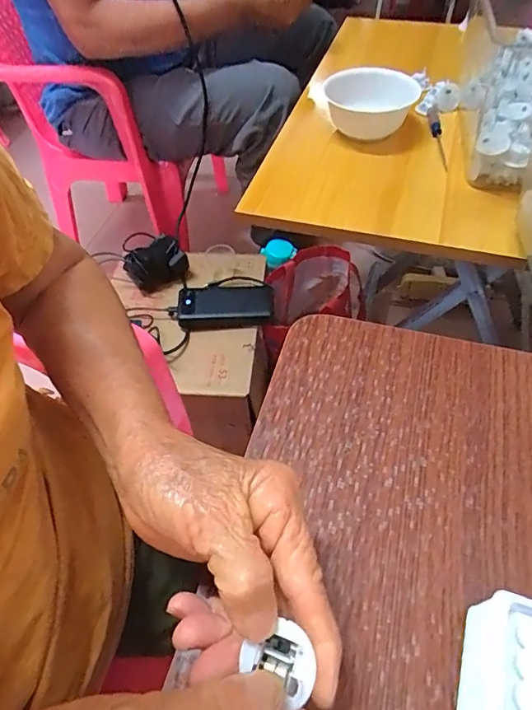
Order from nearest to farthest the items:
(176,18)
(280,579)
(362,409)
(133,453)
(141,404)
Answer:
(280,579), (133,453), (141,404), (362,409), (176,18)

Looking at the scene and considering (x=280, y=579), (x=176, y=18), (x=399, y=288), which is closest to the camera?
(x=280, y=579)

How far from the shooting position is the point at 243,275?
0.836 metres

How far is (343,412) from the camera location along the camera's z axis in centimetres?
32.0

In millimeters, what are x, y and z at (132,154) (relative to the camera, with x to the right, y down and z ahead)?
(-255, -382, 894)

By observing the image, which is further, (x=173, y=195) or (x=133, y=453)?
(x=173, y=195)

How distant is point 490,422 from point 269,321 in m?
0.478

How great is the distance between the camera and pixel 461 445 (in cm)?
30.0

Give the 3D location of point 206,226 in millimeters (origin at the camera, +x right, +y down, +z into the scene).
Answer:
(-191, -411, 1505)

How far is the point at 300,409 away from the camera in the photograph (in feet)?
1.047

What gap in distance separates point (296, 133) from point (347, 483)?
0.537m

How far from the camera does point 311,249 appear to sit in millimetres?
870

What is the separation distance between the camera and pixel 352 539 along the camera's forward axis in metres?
0.265

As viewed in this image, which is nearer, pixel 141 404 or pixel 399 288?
pixel 141 404

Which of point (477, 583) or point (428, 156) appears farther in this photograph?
point (428, 156)

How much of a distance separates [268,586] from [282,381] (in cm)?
15.9

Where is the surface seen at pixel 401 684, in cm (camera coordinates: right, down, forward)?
(6.4, 15.6, 22.3)

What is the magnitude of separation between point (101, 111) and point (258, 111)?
0.328 metres

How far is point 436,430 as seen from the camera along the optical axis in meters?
0.307

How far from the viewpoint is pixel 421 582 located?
0.822 ft

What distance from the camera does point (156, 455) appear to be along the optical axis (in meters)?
0.217

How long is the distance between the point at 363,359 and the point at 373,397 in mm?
33

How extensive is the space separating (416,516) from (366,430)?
0.061 m
